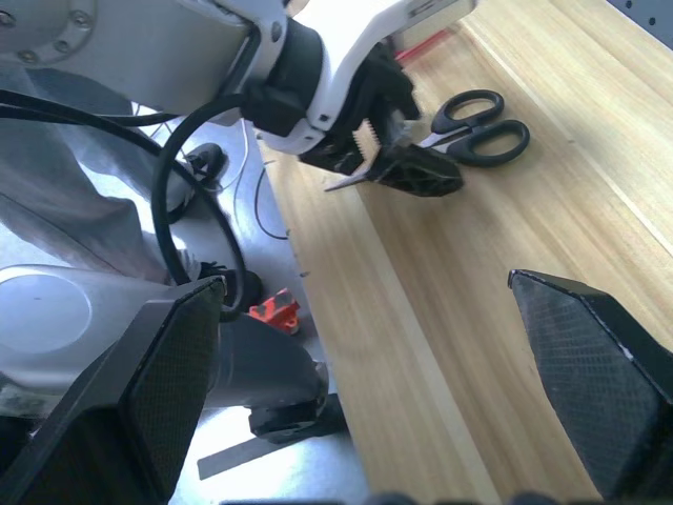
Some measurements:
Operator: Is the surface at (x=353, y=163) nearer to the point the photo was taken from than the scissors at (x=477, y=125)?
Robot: Yes.
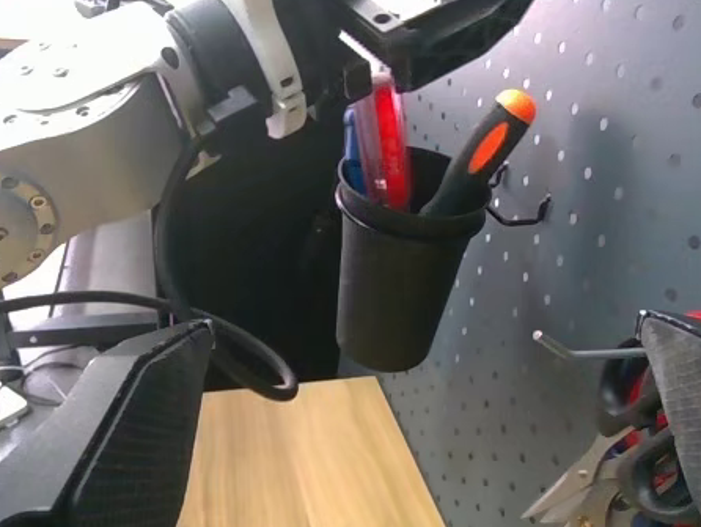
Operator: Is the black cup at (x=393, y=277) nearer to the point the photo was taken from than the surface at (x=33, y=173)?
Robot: No.
